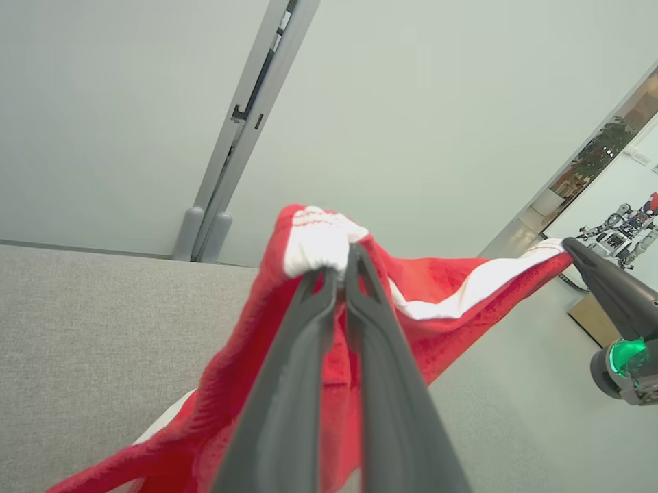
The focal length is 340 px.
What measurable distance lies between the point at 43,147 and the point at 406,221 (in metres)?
0.921

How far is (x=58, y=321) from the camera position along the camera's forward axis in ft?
1.029

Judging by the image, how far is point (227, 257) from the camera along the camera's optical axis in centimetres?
91.1

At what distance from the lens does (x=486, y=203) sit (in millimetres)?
1173

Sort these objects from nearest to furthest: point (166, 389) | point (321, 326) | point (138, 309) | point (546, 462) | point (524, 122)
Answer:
1. point (321, 326)
2. point (166, 389)
3. point (138, 309)
4. point (546, 462)
5. point (524, 122)

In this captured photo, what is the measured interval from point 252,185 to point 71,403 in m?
0.593

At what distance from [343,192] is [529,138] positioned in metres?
0.639

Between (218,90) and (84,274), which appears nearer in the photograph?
(84,274)

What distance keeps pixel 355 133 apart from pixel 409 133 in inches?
6.16

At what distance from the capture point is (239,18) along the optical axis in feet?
1.838

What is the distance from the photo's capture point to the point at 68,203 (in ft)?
2.160

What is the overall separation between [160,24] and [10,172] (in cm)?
38.4

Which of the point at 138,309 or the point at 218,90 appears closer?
the point at 138,309

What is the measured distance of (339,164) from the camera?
2.762 feet

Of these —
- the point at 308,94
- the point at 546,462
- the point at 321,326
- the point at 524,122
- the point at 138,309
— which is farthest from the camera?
the point at 524,122

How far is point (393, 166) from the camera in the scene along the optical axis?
0.906 m

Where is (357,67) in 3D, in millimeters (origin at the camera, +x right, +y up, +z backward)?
(61, 380, -690)

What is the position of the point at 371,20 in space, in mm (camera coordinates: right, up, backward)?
(85, 447, -637)

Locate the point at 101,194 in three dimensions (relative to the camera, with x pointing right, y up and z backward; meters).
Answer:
(-0.466, 0.108, -0.671)

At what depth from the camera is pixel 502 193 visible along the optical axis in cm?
116.9

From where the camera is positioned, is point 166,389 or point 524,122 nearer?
point 166,389

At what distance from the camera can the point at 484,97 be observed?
861 mm

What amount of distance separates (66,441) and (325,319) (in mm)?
295
